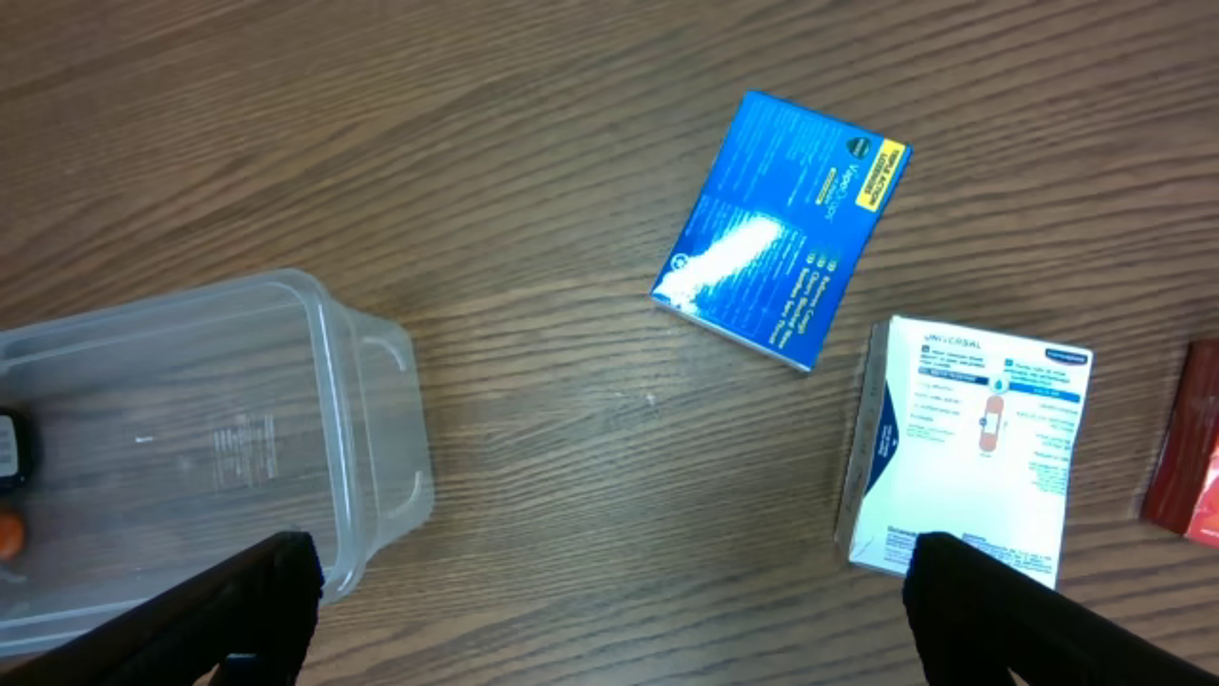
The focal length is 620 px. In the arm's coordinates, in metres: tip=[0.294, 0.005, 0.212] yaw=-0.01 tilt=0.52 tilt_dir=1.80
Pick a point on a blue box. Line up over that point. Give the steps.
Blue box: pixel (806, 172)
Going straight down, the gripper lands at: (665, 443)
Gap right in the image ≈ 0.068 m
Gap up in the image ≈ 0.128 m
Image right, in the arm's axes = (cos(yaw), sin(yaw)) = (cos(-0.01), sin(-0.01)) = (1.000, -0.010)
Image up, in the arm's axes = (-sin(yaw), cos(yaw)) = (0.010, 1.000)
Move = gap right × image right + gap up × image up = 0.068 × (1.000, -0.010) + 0.128 × (0.010, 1.000) = (0.069, 0.127) m
Goal = tip + move = (0.294, 0.005) + (0.069, 0.127) = (0.363, 0.132) m
Length of the move = √(0.069² + 0.127²) = 0.145 m
Lined up already (within 0.02 m)? 0.145 ≥ 0.02, so no
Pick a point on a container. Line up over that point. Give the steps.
Container: pixel (218, 399)
Going straight down, the gripper lands at: (665, 443)
Gap right in the image ≈ -0.259 m
Gap up in the image ≈ 0.020 m
Image right, in the arm's axes = (cos(yaw), sin(yaw)) = (cos(-0.01), sin(-0.01)) = (1.000, -0.010)
Image up, in the arm's axes = (-sin(yaw), cos(yaw)) = (0.010, 1.000)
Move = gap right × image right + gap up × image up = -0.259 × (1.000, -0.010) + 0.020 × (0.010, 1.000) = (-0.259, 0.023) m
Goal = tip + move = (0.294, 0.005) + (-0.259, 0.023) = (0.035, 0.028) m
Length of the move = √((-0.259)² + 0.023²) = 0.260 m
Lined up already (within 0.02 m)? 0.260 ≥ 0.02, so no
